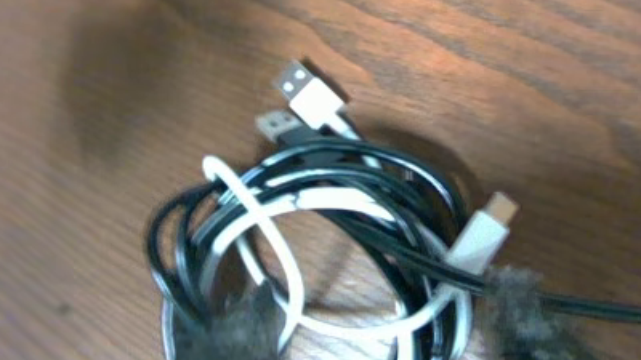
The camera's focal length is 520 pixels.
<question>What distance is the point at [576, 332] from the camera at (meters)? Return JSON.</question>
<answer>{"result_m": 0.14}</answer>
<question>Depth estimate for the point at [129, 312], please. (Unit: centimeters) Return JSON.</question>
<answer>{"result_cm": 20}</answer>
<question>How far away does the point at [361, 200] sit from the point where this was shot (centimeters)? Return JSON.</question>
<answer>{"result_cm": 15}</answer>
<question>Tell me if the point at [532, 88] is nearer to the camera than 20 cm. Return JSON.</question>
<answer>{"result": true}</answer>
